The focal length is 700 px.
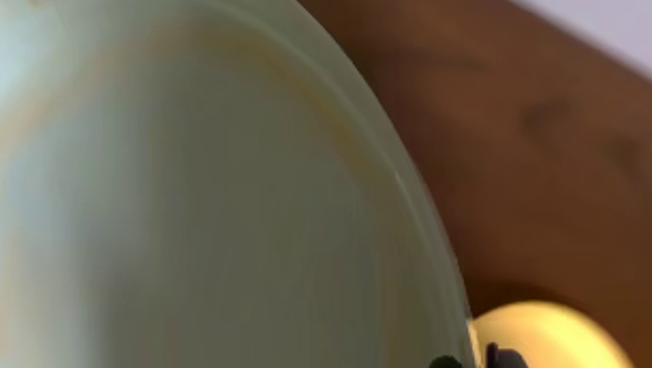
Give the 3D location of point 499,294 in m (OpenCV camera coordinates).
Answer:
(0.110, 0.070, 0.432)

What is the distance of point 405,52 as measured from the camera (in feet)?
1.47

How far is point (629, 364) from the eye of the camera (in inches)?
18.03

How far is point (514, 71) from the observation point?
480mm

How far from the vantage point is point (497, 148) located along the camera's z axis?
0.46 metres

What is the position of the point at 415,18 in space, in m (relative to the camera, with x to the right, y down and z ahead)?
(0.061, -0.111, 0.458)

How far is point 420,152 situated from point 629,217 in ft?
0.60

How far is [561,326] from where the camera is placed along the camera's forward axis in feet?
1.39

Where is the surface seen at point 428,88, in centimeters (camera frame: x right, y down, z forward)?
(6.8, -6.2, 44.8)

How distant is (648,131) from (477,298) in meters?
0.22

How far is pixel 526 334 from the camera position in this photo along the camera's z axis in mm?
420

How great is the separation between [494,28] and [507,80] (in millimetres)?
39

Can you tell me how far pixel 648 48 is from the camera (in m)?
0.50

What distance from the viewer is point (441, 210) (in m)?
0.43

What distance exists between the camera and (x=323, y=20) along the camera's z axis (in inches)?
16.98
